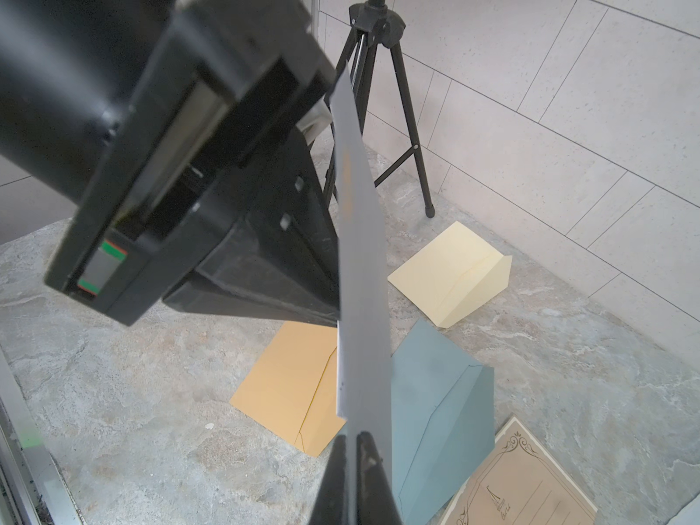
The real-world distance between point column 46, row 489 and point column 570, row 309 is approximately 747 millimeters.
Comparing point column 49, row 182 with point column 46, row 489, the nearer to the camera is point column 49, row 182.
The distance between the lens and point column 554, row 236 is 530 millimeters.
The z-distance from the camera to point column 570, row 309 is 512 millimeters.
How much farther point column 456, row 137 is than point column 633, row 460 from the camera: 195 millimeters.
